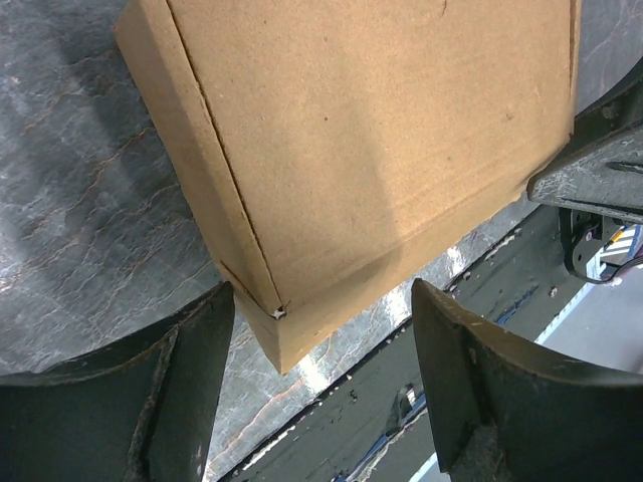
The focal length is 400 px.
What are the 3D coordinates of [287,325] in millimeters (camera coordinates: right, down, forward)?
(-13, 28, 131)

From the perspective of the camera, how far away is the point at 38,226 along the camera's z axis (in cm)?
12.6

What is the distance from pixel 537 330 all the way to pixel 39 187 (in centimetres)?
35.5

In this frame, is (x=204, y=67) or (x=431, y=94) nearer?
(x=204, y=67)

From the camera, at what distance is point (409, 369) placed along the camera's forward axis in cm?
25.1

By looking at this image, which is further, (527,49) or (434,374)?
(527,49)

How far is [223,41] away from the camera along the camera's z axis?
3.73 inches

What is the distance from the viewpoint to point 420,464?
278 mm

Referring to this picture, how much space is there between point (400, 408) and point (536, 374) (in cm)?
20.5

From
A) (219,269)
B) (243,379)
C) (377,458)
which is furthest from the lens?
(377,458)

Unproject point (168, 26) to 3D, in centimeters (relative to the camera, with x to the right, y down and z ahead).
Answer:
(-3.6, -4.9, 8.9)

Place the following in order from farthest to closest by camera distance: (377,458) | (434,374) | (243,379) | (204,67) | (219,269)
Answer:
(377,458), (243,379), (219,269), (434,374), (204,67)

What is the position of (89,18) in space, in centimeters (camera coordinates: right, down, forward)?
(-7.4, -7.0, 12.1)

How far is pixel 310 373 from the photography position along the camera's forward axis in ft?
0.68

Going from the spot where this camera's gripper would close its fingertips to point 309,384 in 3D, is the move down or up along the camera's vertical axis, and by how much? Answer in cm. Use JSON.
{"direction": "down", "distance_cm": 5.6}

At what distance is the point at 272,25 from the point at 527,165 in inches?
5.44

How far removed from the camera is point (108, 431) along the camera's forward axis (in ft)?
0.20

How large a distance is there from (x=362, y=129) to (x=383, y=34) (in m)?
0.03

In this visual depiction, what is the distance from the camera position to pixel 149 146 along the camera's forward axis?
139 mm

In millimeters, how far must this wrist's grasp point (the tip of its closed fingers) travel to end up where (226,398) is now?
75

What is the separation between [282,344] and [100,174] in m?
0.09

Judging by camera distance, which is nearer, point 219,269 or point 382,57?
point 382,57

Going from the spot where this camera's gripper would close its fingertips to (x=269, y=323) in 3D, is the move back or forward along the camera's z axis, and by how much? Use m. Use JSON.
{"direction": "back", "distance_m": 0.018}

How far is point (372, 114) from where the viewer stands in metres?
0.12

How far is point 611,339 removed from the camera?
443mm

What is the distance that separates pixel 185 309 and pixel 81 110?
2.88 inches

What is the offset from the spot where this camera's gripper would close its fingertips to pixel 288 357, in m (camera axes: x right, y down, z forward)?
(-0.012, 0.025, 0.000)
